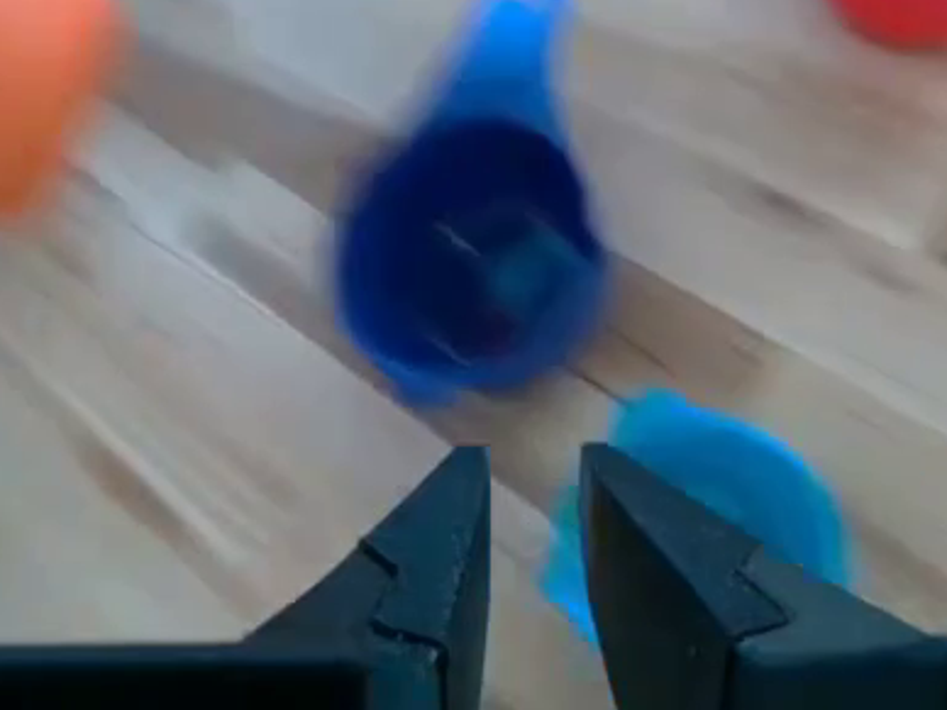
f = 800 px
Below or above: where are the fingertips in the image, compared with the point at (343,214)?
Below.
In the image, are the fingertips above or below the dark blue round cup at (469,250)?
Below.
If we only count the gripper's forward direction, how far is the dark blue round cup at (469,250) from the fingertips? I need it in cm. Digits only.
18.1
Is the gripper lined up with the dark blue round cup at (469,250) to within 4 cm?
Yep.
